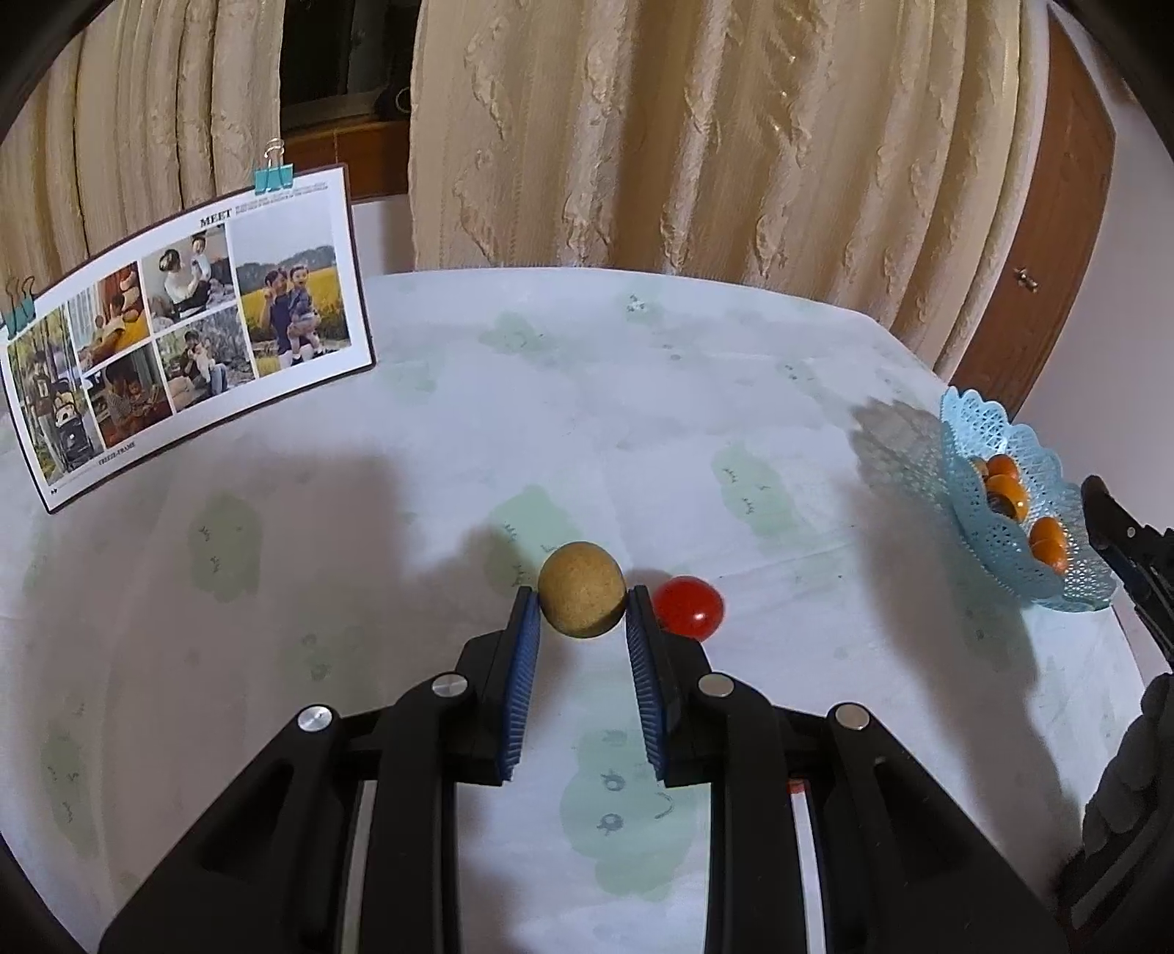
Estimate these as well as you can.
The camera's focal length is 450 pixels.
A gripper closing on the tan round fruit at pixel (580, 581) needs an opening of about 2.3cm.
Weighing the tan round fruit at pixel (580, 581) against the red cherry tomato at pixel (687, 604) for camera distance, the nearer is the tan round fruit.
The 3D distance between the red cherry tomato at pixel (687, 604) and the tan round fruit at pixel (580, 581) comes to 6.2cm.
